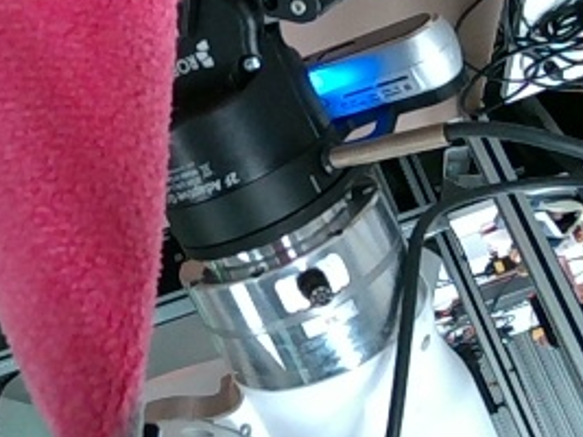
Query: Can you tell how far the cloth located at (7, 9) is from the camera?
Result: Approximately 129 mm.
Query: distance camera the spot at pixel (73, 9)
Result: Approximately 132 mm.
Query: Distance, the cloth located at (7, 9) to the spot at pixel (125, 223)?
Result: Approximately 39 mm.
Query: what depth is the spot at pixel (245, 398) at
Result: Approximately 331 mm.
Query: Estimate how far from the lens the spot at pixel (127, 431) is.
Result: Approximately 136 mm.
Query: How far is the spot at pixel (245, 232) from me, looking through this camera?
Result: Approximately 301 mm.
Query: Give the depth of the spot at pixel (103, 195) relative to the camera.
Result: Approximately 131 mm.
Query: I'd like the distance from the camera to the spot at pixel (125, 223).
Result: Approximately 132 mm.
